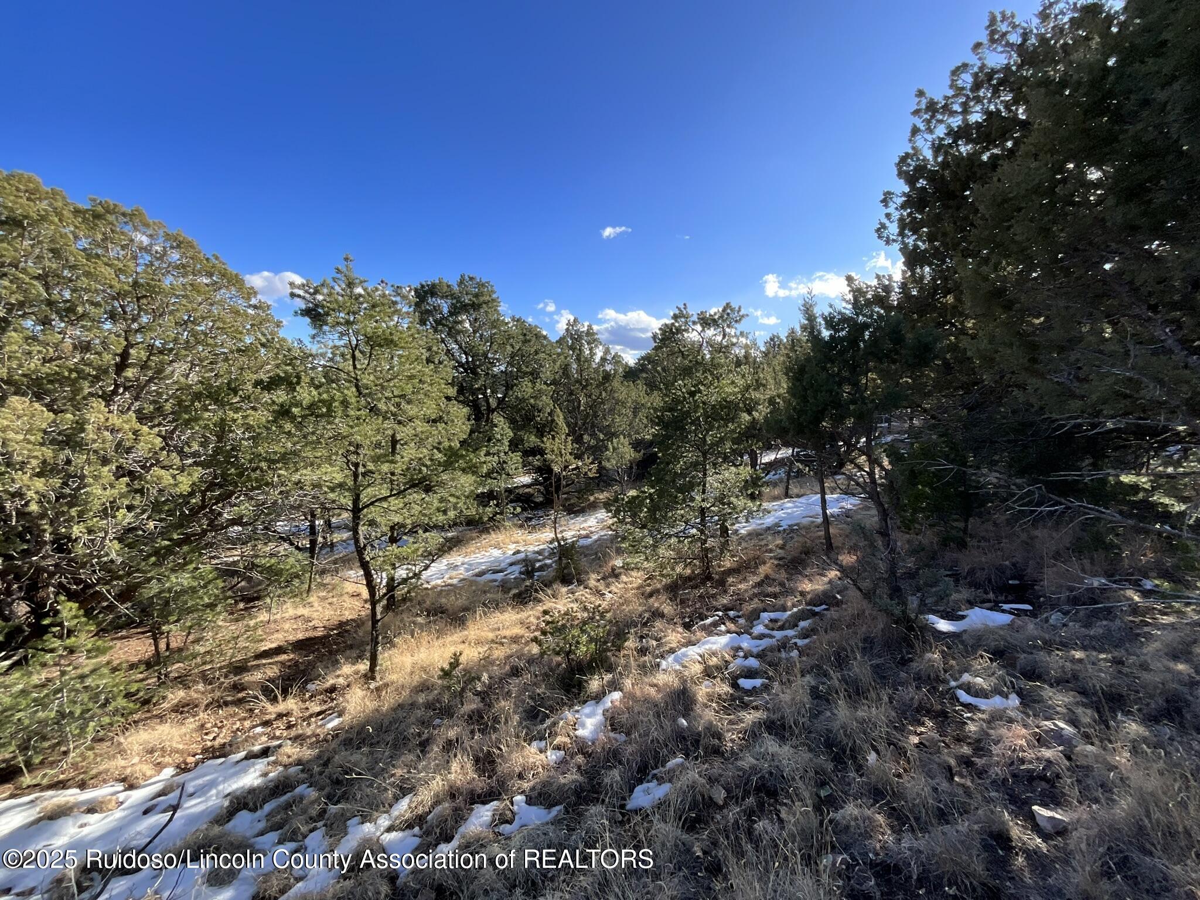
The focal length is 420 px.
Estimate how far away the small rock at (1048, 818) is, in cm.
214.8
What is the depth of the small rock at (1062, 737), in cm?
267.6
